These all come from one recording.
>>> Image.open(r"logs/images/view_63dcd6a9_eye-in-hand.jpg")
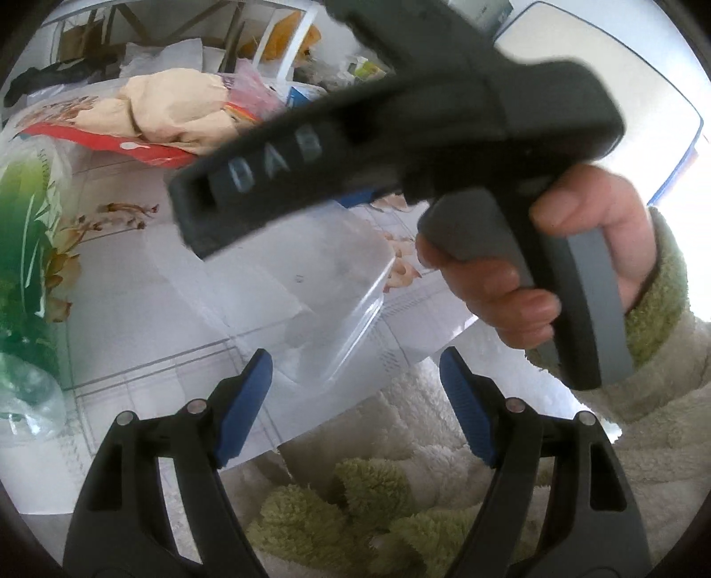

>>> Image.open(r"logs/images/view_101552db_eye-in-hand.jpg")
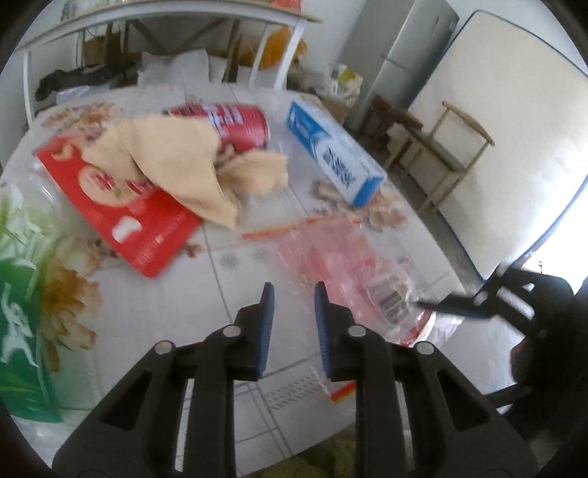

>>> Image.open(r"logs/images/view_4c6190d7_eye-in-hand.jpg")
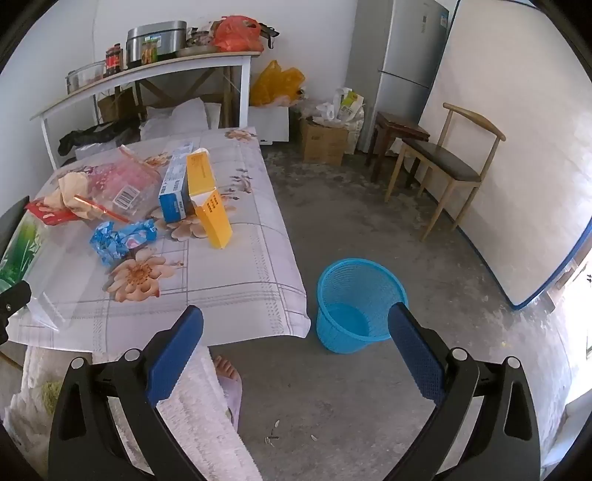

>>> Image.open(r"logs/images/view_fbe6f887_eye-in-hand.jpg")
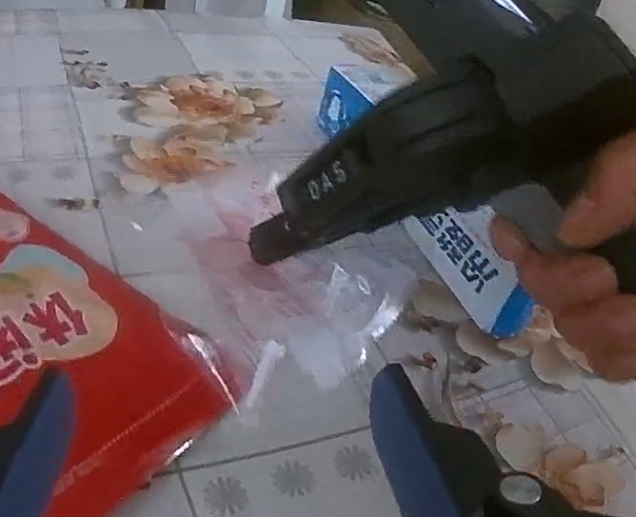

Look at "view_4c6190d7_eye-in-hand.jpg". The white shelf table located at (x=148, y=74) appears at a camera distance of 54.5 centimeters.
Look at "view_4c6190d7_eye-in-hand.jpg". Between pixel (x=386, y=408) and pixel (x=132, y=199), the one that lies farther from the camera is pixel (x=386, y=408).
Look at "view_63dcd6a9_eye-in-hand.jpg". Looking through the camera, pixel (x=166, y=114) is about 13.0 centimeters away.
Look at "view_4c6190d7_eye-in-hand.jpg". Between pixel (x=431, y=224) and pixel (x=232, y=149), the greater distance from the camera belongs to pixel (x=431, y=224).
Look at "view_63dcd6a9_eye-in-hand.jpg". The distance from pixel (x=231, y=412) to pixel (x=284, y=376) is 6.4 centimeters.
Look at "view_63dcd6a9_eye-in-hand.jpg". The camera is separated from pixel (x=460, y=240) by 8.9 centimeters.
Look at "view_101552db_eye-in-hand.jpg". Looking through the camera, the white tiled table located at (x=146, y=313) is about 11.5 centimeters away.
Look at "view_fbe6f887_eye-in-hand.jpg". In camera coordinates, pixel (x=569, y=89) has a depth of 12.6 centimeters.
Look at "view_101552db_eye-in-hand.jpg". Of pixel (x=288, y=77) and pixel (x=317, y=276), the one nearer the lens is pixel (x=317, y=276).
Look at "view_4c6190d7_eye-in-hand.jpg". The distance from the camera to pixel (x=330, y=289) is 66.0 centimeters.
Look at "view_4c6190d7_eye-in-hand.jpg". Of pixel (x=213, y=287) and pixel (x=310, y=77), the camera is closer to pixel (x=213, y=287).
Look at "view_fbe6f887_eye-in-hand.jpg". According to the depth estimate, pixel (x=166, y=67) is 41.4 centimeters from the camera.
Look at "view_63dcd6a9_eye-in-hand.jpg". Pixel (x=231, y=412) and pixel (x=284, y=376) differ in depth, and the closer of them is pixel (x=231, y=412).
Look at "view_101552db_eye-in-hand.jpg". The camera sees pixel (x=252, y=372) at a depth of 6.4 centimeters.
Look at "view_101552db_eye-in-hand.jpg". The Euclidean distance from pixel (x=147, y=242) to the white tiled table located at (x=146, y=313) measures 4.6 centimeters.
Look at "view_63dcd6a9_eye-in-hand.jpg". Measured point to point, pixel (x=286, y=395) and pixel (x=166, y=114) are 20.4 centimeters apart.
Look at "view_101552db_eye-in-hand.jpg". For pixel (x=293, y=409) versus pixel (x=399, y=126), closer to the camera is pixel (x=293, y=409).
